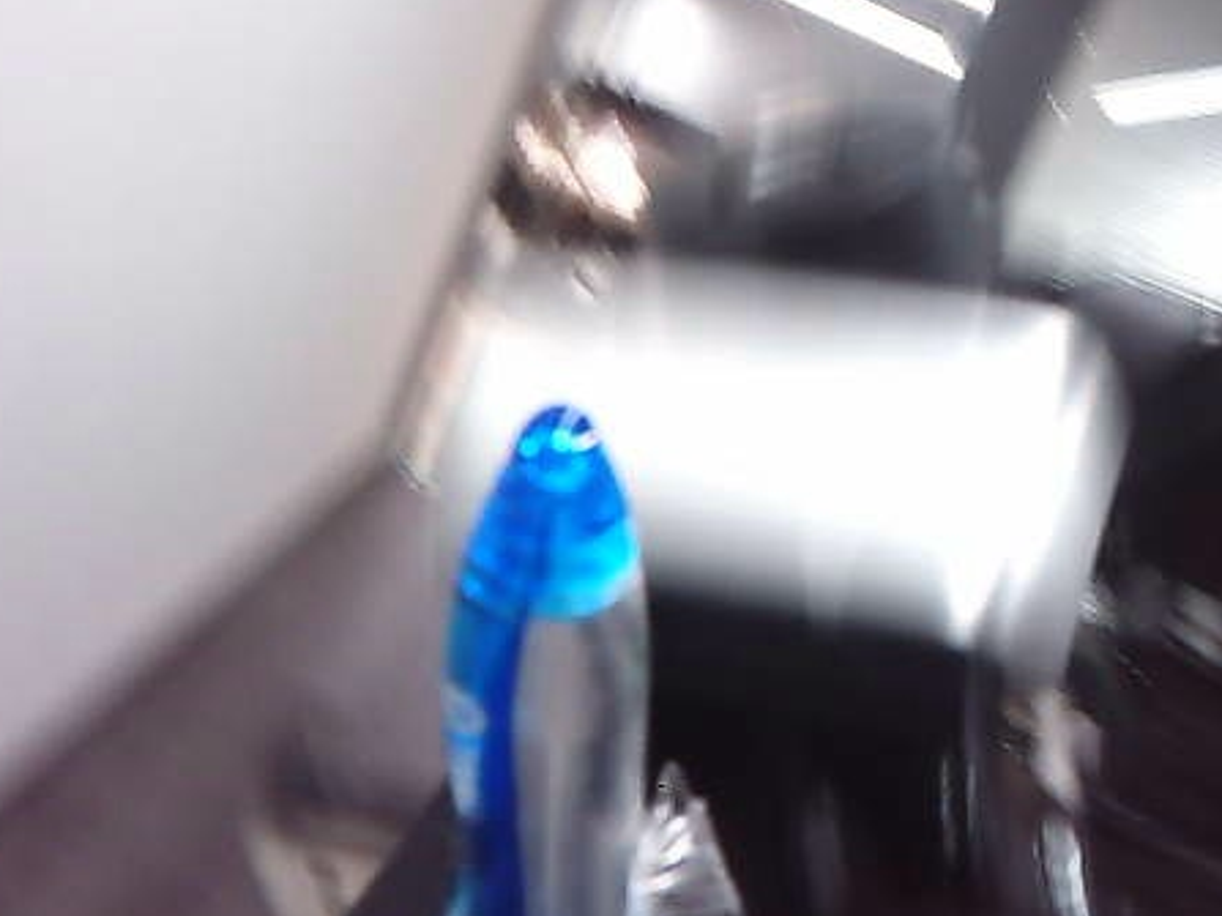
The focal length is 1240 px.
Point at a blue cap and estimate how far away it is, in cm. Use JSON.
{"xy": [553, 550], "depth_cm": 7.6}
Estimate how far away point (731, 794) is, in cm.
18.1
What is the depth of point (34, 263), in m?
0.991
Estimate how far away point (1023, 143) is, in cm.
272.1
